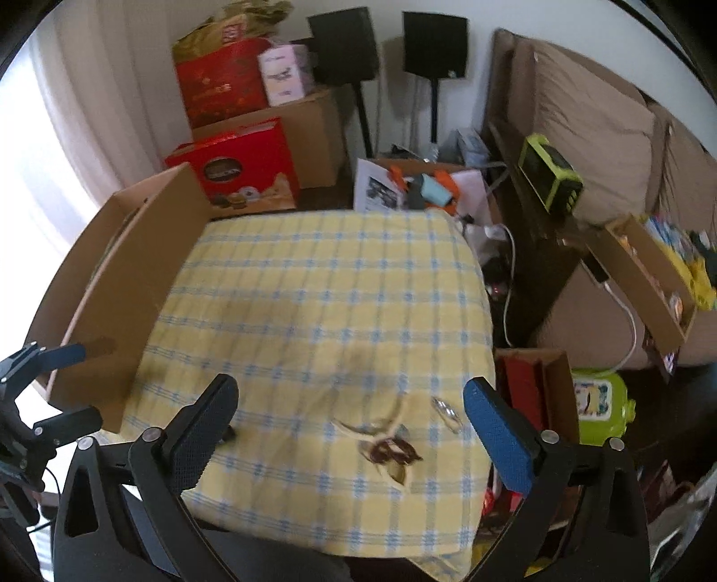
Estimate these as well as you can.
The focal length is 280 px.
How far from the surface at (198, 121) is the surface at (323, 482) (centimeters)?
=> 81.2 cm
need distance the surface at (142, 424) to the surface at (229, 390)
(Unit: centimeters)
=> 24.6 cm
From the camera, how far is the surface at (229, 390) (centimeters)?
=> 9.3 cm
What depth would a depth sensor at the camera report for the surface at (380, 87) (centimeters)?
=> 75.0 cm
